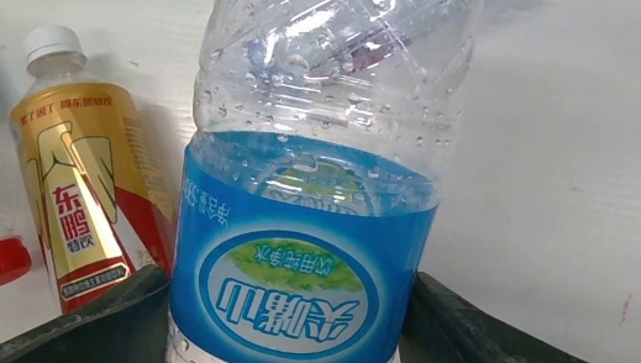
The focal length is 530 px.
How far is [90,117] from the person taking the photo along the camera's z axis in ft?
0.855

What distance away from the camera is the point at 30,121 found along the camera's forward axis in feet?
0.844

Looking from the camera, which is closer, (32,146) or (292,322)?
(292,322)

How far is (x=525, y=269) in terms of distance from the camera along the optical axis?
0.288 metres

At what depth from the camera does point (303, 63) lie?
0.366 ft

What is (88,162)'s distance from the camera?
0.829 ft

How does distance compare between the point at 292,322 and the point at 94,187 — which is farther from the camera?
the point at 94,187

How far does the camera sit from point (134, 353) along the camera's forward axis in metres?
0.107

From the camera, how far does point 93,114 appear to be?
0.262 metres

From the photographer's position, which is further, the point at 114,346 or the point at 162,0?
the point at 162,0

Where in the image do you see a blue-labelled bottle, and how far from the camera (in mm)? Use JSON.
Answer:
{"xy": [301, 289], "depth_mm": 105}

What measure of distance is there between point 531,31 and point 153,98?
0.715ft

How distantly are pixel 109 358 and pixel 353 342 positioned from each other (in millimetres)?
49

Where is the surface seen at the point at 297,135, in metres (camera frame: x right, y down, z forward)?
(-0.005, -0.009, 0.107)

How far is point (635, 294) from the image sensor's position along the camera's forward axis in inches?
11.08

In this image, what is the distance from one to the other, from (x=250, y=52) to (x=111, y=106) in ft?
0.597

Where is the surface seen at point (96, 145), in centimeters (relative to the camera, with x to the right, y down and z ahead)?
(-11.0, -1.8, 25.7)

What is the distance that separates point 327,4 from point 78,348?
82mm
